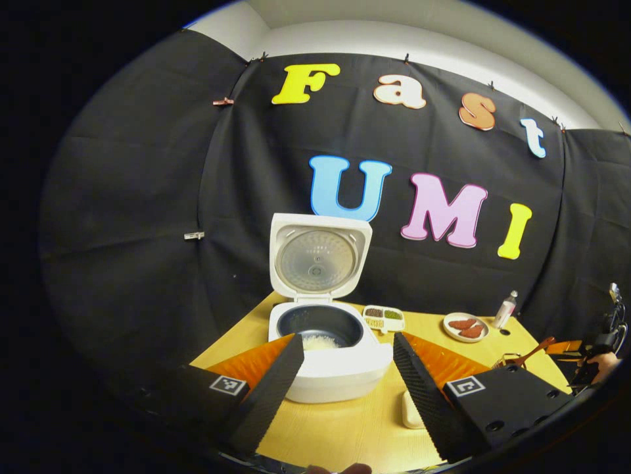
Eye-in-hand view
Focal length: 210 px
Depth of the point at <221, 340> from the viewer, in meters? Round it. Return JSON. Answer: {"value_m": 0.50}
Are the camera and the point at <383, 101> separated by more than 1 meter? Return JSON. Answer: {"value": false}
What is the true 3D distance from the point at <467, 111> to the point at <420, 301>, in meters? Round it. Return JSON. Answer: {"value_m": 1.01}
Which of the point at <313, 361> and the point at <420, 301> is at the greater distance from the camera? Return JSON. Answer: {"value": "point at <420, 301>"}
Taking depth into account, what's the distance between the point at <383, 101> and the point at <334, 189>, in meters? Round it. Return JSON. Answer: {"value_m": 0.49}
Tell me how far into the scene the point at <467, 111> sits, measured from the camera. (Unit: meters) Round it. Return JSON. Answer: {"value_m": 0.58}
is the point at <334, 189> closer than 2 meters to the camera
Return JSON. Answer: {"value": true}
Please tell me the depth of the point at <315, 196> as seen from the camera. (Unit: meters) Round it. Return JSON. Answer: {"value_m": 0.83}
